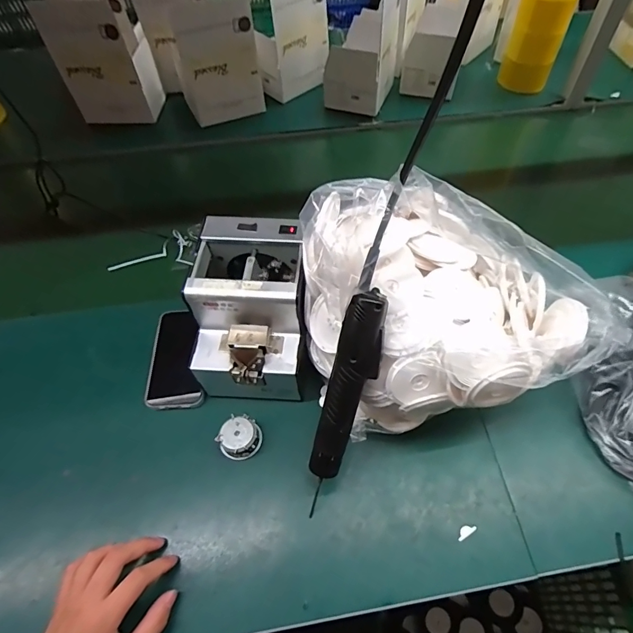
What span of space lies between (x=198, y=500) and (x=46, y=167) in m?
0.605

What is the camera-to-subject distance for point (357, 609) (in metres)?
0.395

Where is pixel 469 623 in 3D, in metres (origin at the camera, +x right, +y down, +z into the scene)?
(0.359, 0.723, 0.878)

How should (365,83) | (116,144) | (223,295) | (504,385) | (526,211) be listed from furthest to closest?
(526,211) → (116,144) → (365,83) → (223,295) → (504,385)

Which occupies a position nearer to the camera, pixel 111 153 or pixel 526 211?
pixel 111 153

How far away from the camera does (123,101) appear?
864 millimetres

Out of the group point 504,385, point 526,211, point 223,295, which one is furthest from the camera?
point 526,211

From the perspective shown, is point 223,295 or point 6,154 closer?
point 223,295

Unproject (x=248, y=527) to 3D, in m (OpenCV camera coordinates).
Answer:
(-0.076, 0.242, 0.453)

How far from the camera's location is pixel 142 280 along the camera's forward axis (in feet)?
2.368

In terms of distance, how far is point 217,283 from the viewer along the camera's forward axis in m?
0.461

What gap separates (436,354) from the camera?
37.7cm

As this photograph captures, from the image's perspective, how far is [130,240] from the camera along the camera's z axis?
0.704 meters

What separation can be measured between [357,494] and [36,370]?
594 millimetres

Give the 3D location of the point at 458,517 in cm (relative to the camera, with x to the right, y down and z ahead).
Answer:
(16.1, 22.8, 43.4)

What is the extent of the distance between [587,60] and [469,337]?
0.812 meters

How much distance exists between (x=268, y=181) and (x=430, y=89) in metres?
0.406

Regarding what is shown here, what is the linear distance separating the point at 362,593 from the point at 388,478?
12.1 cm

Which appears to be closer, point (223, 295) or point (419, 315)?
point (419, 315)

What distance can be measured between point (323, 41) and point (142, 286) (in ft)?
2.107

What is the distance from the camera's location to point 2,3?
2038 millimetres

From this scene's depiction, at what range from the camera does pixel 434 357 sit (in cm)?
37.7

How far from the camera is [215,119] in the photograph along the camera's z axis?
0.896m
